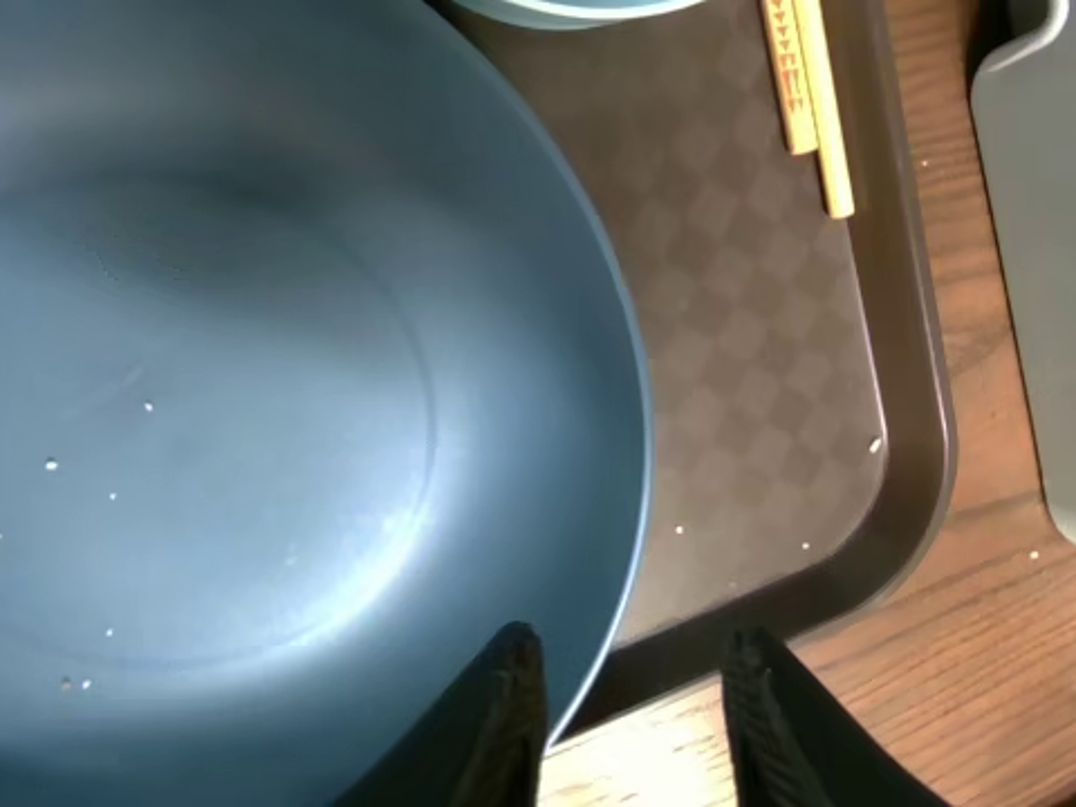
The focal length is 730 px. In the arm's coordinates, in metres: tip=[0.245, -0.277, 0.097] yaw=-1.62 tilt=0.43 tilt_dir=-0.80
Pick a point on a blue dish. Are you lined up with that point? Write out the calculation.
Blue dish: at (279, 404)
Going straight down, the gripper lands at: (521, 503)
Offset right in the picture ≈ -0.054 m
Offset up in the picture ≈ 0.021 m
Picture right, in the arm's axes = (cos(yaw), sin(yaw)) = (cos(-1.62), sin(-1.62)) = (-0.049, -0.999)
Picture up, in the arm's axes = (-sin(yaw), cos(yaw)) = (0.999, -0.049)
Move = offset right × picture right + offset up × picture up = -0.054 × (-0.049, -0.999) + 0.021 × (0.999, -0.049) = (0.024, 0.053) m
Goal = tip + move = (0.245, -0.277) + (0.024, 0.053) = (0.269, -0.224) m
Length of the move = √(0.024² + 0.053²) = 0.058 m
Lined up (within 0.02 m)? 0.058 ≥ 0.02, so no
